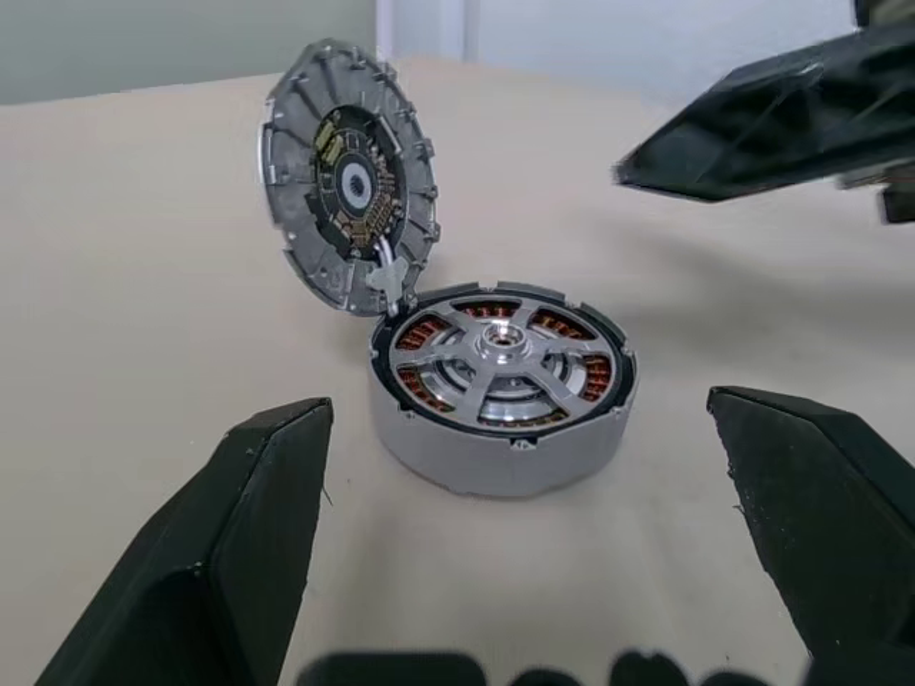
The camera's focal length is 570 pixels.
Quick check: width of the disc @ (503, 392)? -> Looks like 79 millimeters.
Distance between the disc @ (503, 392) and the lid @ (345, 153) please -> The distance is about 95 millimeters.
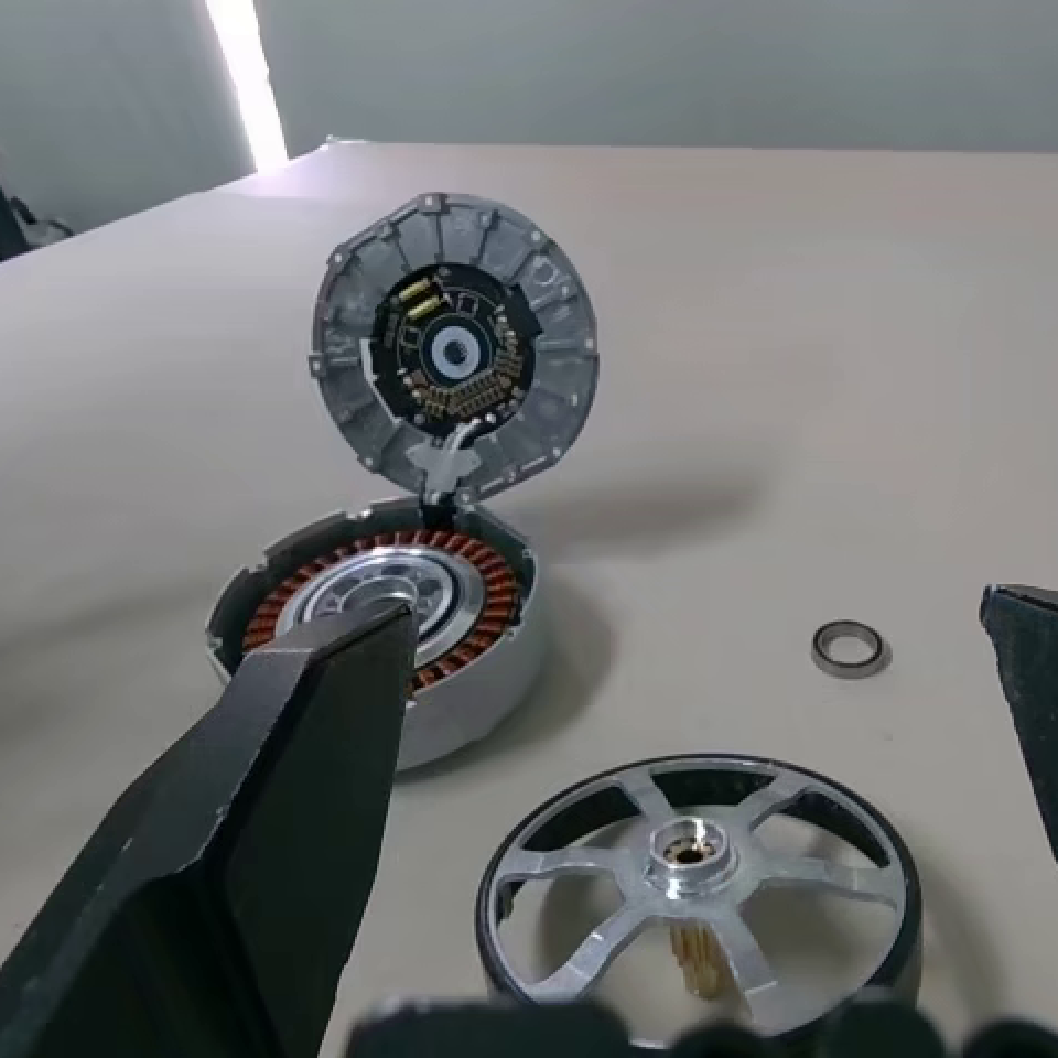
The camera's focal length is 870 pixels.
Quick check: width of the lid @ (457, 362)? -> Looks like 88 millimeters.
